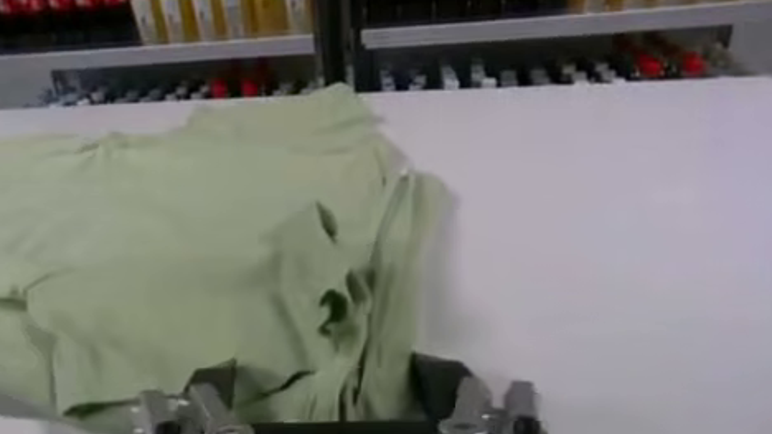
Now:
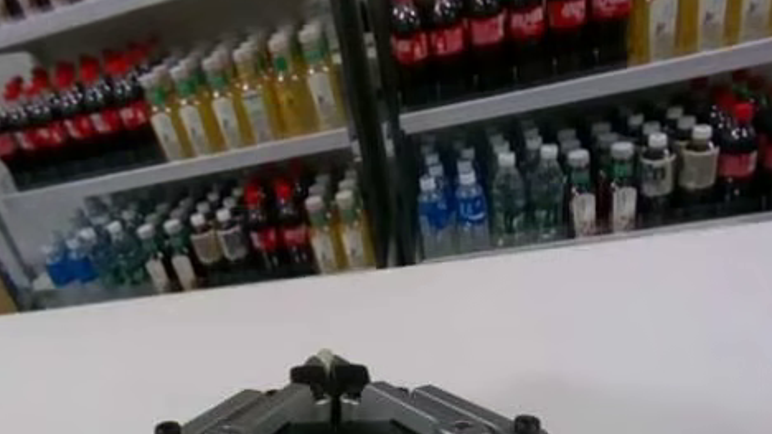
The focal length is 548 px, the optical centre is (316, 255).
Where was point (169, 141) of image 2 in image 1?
[145, 24]
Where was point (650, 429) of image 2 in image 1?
[474, 165]
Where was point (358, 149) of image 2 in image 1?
[321, 60]
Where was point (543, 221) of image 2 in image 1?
hidden
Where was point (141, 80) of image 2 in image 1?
out of view
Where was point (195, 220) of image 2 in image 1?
hidden
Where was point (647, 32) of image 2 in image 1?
out of view
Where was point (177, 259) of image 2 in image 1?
hidden
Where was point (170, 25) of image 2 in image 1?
out of view
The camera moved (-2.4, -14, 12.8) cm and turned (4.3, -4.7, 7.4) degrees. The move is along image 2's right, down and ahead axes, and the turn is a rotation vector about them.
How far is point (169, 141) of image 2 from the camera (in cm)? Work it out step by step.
In image 1: (145, 24)
Lens distortion: small
Corrected for the turn = (145, 24) rotated by (-4.3, 4.7, -7.4) degrees = (173, 95)
Disparity in y = 95 - 141 = -46 px
Pixels from centre = 95 - 255 = -160 px
Depth = (focal length * move down - pixels from centre * move ahead) / disparity = (548 * (-14) - (-160) * 12.8) / (-46) = (-7672 - (-2048)) / (-46) = -5624 / (-46) = 122.3 cm
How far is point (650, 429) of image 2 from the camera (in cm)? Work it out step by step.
In image 1: (474, 165)
Lens distortion: small
Corrected for the turn = (474, 165) rotated by (-4.3, 4.7, -7.4) degrees = (511, 182)
Disparity in y = 182 - 429 = -247 px
Pixels from centre = 182 - 255 = -73 px
Depth = (focal length * move down - pixels from centre * move ahead) / disparity = (548 * (-14) - (-73) * 12.8) / (-247) = (-7672 - (-934.4)) / (-247) = -6737.6 / (-247) = 27.3 cm
